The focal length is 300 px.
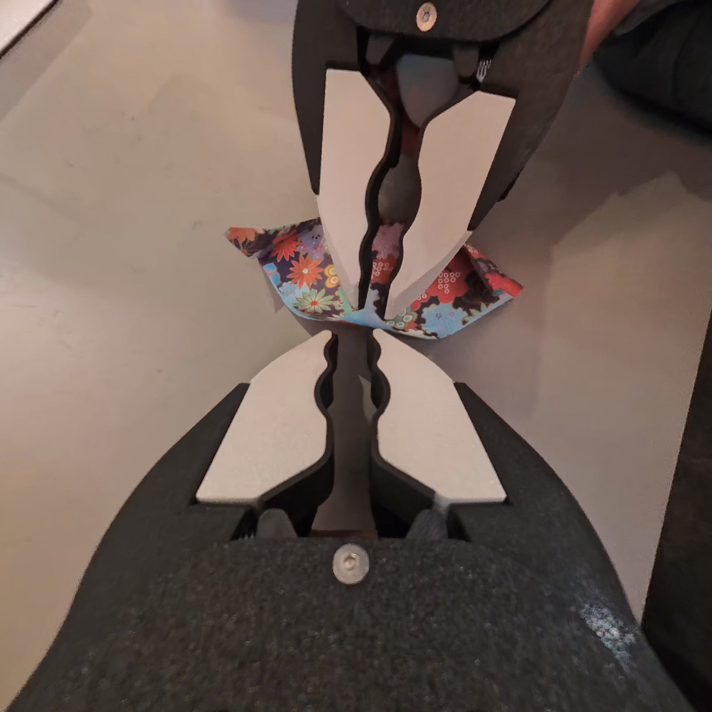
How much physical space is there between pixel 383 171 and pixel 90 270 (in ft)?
0.636

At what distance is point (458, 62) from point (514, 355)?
0.116m

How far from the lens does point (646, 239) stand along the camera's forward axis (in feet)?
0.509

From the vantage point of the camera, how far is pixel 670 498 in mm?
126

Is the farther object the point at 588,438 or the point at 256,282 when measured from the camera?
the point at 256,282

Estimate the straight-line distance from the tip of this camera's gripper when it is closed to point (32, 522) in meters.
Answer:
0.187

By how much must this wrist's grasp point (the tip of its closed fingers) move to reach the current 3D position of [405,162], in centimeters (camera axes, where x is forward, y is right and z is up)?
(4.3, 3.2, 11.0)

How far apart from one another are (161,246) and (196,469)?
6.98 inches

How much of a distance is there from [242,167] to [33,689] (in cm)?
23.6

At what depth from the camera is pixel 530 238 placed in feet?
0.534

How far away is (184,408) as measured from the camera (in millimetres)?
159

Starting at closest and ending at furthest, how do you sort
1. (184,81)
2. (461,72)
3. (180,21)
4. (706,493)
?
1. (461,72)
2. (706,493)
3. (184,81)
4. (180,21)

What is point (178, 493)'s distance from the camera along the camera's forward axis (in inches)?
2.50

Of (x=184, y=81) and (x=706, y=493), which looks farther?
(x=184, y=81)

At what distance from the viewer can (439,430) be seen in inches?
3.07

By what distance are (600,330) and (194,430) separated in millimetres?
177

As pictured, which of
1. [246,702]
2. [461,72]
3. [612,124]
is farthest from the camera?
[612,124]

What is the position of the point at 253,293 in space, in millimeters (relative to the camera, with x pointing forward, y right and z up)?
(173, -59, 36)

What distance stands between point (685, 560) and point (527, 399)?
0.289 ft

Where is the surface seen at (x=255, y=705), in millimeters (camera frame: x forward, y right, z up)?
(36, -12, -42)

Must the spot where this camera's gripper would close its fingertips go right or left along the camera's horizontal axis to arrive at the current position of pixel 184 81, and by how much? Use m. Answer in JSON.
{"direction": "left", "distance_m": 0.131}

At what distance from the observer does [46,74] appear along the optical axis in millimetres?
252

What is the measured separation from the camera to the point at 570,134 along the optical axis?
7.00 inches

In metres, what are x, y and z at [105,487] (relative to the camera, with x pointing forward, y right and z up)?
(0.151, -0.127, -0.067)

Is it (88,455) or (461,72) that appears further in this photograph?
(88,455)

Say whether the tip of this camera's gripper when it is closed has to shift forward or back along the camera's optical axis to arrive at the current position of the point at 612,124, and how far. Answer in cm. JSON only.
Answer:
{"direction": "forward", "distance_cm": 3.3}

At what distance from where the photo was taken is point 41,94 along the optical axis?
246 millimetres
